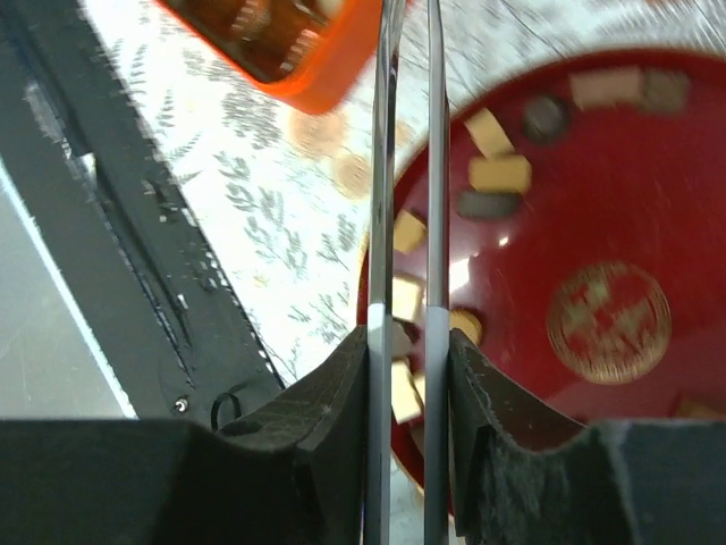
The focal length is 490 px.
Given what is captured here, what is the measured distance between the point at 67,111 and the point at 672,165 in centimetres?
40.7

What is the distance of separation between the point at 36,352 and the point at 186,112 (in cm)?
22.3

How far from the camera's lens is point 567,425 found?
7.4cm

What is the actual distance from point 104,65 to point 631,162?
0.358 m

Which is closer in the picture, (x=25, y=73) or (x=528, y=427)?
(x=528, y=427)

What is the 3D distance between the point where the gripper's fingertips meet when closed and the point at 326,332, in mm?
191

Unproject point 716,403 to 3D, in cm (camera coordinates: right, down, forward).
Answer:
(20.4, 7.6, 26.2)

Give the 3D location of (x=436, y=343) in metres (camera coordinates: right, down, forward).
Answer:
(0.017, 0.017, 0.113)

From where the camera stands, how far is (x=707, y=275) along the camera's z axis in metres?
0.258

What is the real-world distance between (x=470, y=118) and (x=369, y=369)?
20.1cm

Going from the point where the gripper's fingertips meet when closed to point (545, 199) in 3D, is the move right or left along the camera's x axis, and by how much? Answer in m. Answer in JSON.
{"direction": "right", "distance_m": 0.093}

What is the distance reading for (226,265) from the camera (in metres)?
0.352

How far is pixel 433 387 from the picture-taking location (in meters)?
0.112

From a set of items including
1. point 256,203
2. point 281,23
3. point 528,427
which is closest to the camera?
point 528,427

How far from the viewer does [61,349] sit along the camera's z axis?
397mm

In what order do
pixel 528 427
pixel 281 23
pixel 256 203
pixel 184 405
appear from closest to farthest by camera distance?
pixel 528 427 → pixel 281 23 → pixel 256 203 → pixel 184 405

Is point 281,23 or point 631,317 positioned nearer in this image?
point 631,317

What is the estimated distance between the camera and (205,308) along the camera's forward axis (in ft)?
1.180

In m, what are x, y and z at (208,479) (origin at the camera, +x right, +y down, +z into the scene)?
(-0.012, 0.016, 0.039)

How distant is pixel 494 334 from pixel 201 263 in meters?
0.208

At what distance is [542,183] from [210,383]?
0.866ft

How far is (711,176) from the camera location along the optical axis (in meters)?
0.253

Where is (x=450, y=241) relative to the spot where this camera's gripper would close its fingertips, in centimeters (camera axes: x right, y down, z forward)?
(4.0, -3.9, 15.0)

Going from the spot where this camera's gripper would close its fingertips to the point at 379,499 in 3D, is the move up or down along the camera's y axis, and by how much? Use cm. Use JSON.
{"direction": "down", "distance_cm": 3.0}

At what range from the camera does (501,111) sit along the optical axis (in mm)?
277

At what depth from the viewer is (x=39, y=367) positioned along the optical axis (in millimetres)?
406

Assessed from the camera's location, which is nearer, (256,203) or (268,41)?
(268,41)
